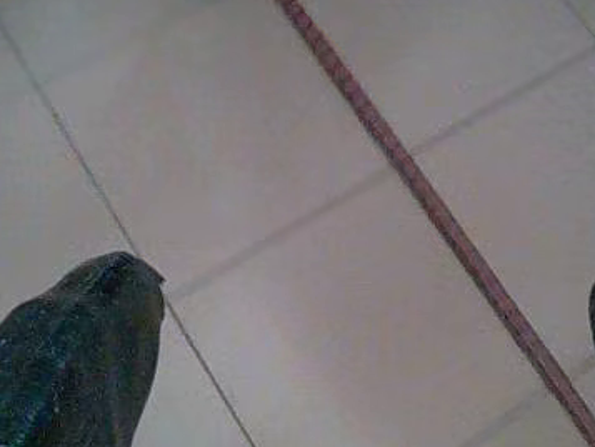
Q1. Measured from the camera, is the surface at <457, 272> farther than the surface at <115, 381>?
A1. Yes

Q2. Measured from the camera, is the surface at <542, 80> farther than the surface at <487, 439>?
A2. Yes

Q3. Measured from the camera, is the surface at <390, 367> farther than the surface at <559, 35>?
A3. No

Q4. What distance is the surface at <512, 257> from the camera at?
A4. 73.5 centimetres, roughly.

Q5. Between the surface at <457, 272> and the surface at <390, 367>, how far is it?
A5. The distance is about 12.7 centimetres.

